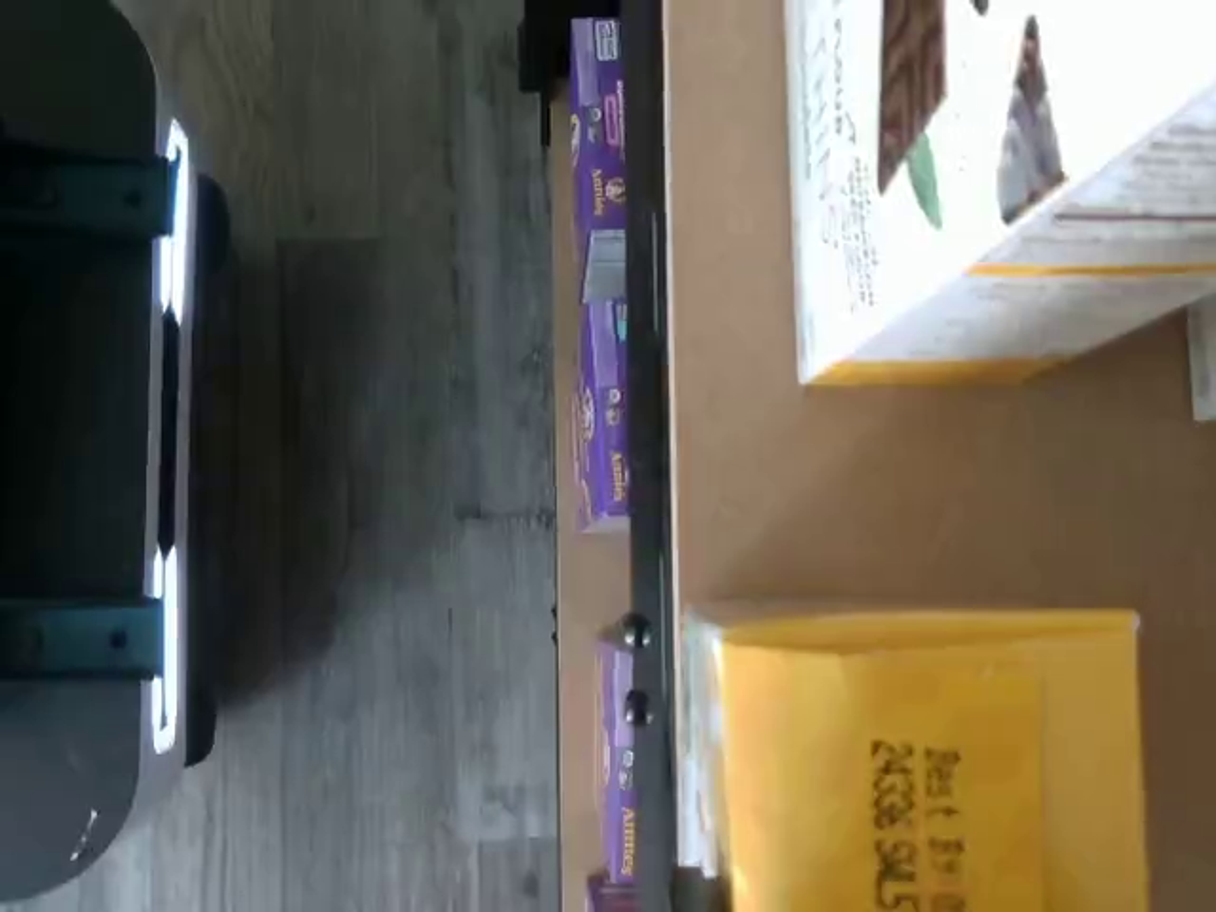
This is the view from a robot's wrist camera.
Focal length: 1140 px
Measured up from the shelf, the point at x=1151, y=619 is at 0.0cm.
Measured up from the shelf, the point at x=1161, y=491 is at 0.0cm.
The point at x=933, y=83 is 9.5cm above the shelf.
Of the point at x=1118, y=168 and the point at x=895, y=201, the point at x=1118, y=168 is higher.
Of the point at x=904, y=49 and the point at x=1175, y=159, the point at x=1175, y=159 is higher.
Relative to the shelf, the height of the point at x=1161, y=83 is 15.0cm.
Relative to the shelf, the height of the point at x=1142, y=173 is 13.3cm.
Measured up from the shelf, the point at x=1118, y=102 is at 14.2cm.
